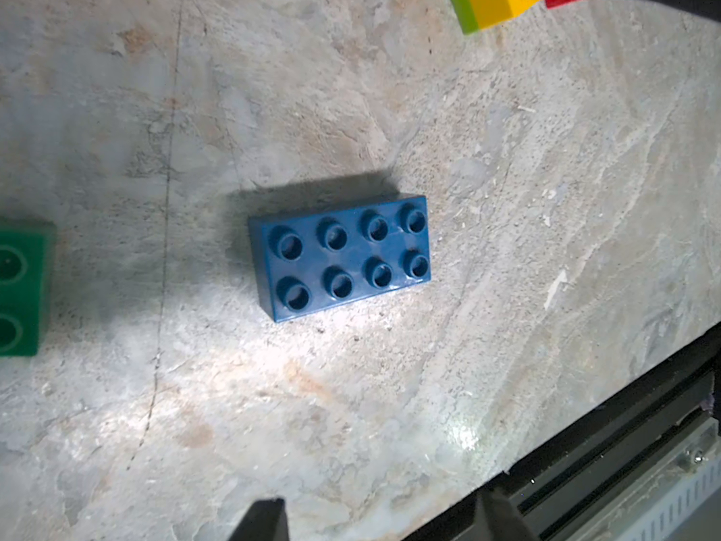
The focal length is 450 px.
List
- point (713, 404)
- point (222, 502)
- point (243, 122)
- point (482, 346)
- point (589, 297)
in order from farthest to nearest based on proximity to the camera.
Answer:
point (713, 404) → point (589, 297) → point (482, 346) → point (222, 502) → point (243, 122)

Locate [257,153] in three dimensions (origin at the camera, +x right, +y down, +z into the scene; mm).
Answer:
(-35, -37, 157)

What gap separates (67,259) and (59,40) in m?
0.057

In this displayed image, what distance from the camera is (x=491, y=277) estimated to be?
0.214 metres

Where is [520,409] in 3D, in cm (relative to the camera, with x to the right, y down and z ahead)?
(8.6, 6.9, 24.0)

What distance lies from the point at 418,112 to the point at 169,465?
154mm

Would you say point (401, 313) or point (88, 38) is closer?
point (88, 38)

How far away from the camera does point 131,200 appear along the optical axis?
14.3cm

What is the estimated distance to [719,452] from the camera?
0.344m

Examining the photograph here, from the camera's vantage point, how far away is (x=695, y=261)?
0.290m

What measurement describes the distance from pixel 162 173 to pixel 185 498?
108 millimetres

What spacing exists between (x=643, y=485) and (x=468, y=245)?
225 mm

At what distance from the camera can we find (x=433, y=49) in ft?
0.585

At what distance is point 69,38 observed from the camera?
0.129 m

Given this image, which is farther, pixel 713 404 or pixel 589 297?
pixel 713 404

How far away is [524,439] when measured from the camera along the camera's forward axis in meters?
0.246

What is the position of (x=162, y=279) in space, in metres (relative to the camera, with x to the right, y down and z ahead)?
(-0.064, 0.003, 0.151)

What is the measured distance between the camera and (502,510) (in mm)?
87

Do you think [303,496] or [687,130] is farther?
[687,130]

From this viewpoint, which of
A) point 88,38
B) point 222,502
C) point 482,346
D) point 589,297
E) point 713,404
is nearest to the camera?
point 88,38

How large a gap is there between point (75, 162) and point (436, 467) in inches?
7.44

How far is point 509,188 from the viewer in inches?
8.22
